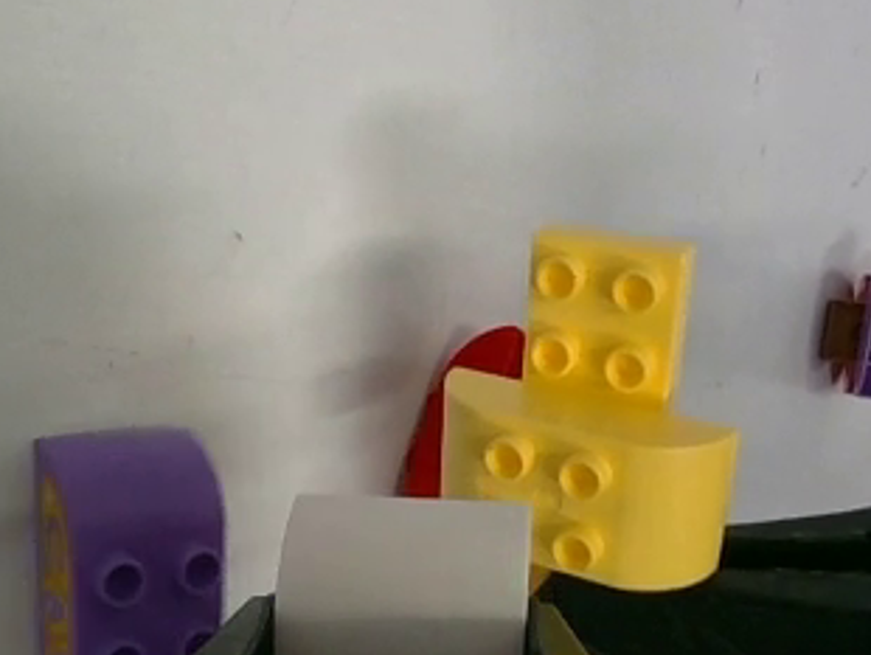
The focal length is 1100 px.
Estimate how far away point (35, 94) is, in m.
0.19
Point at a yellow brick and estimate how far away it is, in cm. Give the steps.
Position in the image: (627, 484)
Opposite edges: (446, 458), (726, 518)
Apparent size = sqrt((726 - 446)^2 + (518 - 458)^2) = 286 px
True size ≈ 5.6 cm
Distance = focal length * true size / apparent size = 1100 * 5.6 / 286 = 21.5 cm
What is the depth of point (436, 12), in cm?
27.3
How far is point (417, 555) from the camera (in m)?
0.13
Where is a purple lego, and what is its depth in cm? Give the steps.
Position in the image: (127, 498)
Opposite edges: (40, 587), (219, 582)
Apparent size = sqrt((219 - 40)^2 + (587 - 582)^2) = 179 px
True size ≈ 3.3 cm
Distance = focal length * true size / apparent size = 1100 * 3.3 / 179 = 20.3 cm
